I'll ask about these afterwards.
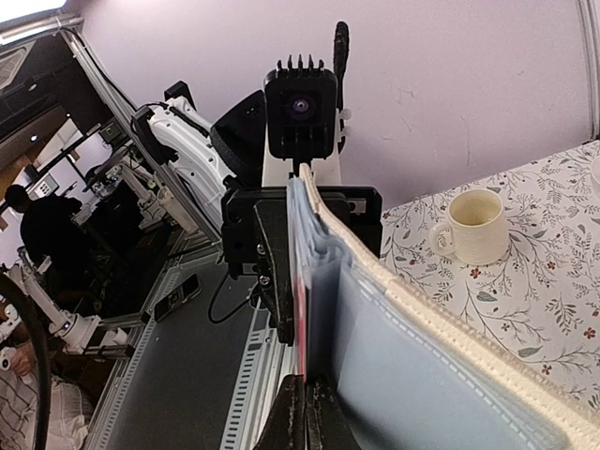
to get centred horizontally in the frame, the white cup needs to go left.
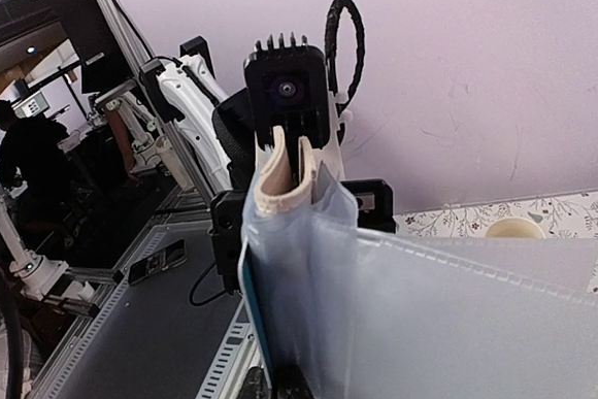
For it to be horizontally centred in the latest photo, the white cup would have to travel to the left.
